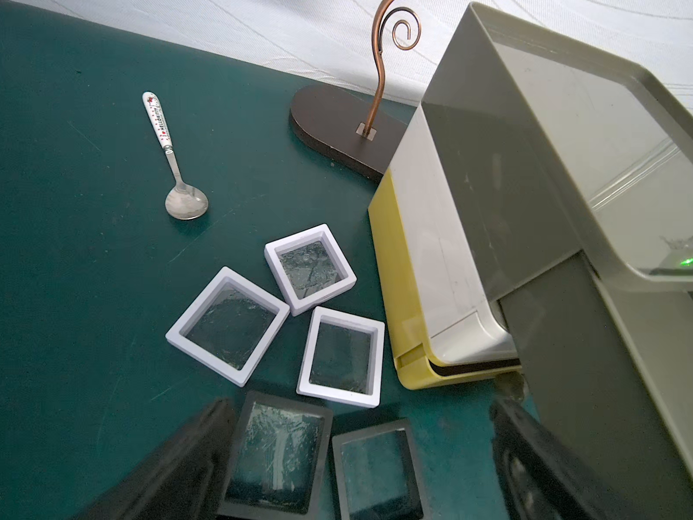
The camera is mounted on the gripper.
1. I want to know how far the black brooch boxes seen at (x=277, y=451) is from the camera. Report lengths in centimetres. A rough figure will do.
It's about 23cm away.
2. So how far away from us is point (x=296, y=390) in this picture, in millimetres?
Estimated at 252mm.
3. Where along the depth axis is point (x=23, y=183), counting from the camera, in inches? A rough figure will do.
Around 11in.
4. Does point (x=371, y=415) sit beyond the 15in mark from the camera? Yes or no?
no
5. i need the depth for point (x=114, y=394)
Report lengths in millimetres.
About 221mm.
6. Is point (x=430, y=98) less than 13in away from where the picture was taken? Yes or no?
yes
